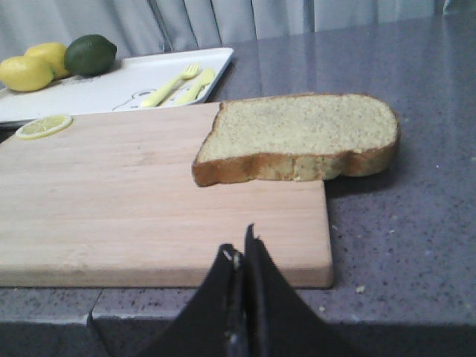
Operator: Measured only along the gripper's pointing direction, how far away from the fingertips is the cutting board at (134, 201), in metres?
Robot: 0.132
Operator: Is the cutting board at (134, 201) right of the gripper or left of it?
Robot: left
